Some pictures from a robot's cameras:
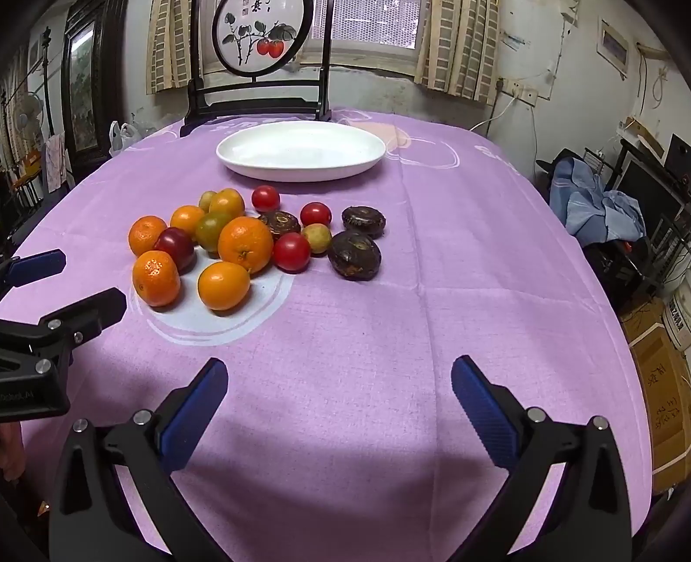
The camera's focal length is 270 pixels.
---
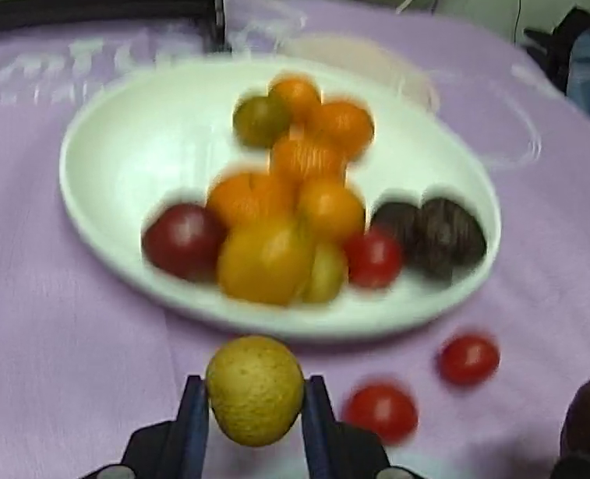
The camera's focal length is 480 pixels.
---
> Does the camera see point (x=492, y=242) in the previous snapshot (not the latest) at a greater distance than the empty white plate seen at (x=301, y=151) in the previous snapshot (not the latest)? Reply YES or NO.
NO
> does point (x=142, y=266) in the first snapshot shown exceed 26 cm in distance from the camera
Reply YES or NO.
NO
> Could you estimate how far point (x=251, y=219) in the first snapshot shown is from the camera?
About 19.7 cm from the camera.
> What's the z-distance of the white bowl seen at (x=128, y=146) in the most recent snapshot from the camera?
The camera is 27.9 cm from the white bowl seen at (x=128, y=146) in the most recent snapshot.
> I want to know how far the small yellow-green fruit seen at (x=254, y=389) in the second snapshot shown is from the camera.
10.9 cm, roughly.
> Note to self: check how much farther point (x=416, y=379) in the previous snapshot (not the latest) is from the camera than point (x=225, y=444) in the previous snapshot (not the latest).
Roughly 3.7 cm farther from the camera.
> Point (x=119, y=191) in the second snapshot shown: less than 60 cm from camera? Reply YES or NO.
YES
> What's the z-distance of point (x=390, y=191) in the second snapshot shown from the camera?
Looks like 30.7 cm.
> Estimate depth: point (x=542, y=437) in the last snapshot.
Maybe 19.9 cm.
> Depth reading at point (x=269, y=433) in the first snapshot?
Around 12.8 cm.
